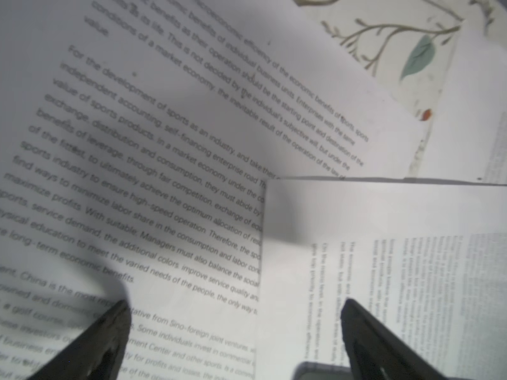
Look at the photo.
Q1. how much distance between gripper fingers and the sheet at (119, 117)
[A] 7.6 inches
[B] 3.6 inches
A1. B

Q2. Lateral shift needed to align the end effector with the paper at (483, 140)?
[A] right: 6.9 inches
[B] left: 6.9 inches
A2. A

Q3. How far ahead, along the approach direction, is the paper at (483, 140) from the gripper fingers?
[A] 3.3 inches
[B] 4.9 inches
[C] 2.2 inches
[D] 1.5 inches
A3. A

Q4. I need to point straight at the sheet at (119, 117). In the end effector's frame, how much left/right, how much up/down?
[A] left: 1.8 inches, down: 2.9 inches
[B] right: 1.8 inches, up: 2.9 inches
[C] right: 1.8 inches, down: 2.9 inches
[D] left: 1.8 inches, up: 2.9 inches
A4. D

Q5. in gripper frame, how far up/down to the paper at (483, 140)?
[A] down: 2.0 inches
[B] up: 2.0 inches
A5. B

